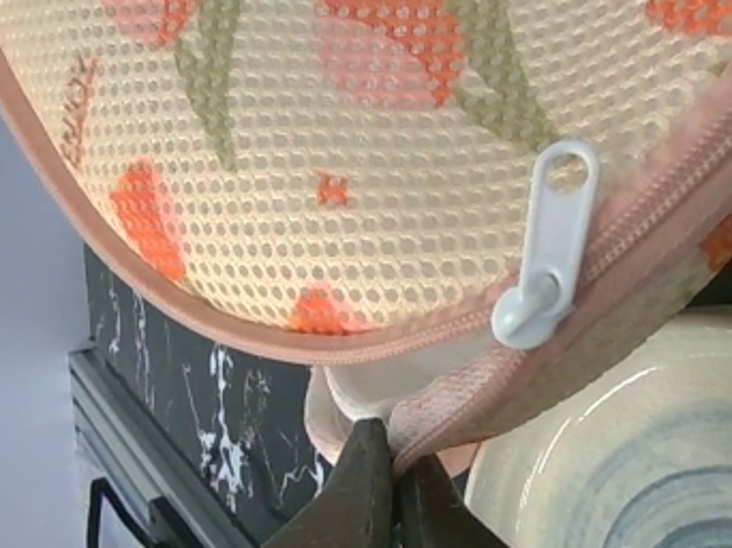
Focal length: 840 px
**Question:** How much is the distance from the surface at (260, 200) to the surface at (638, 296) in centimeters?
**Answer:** 6.8 cm

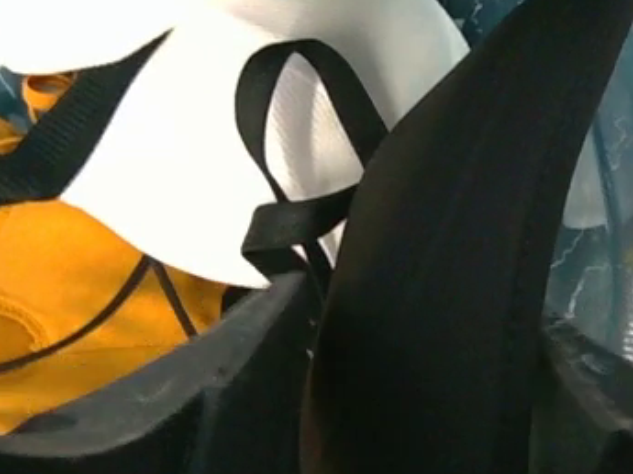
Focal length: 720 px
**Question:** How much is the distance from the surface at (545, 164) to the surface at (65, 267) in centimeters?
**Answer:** 15.8 cm

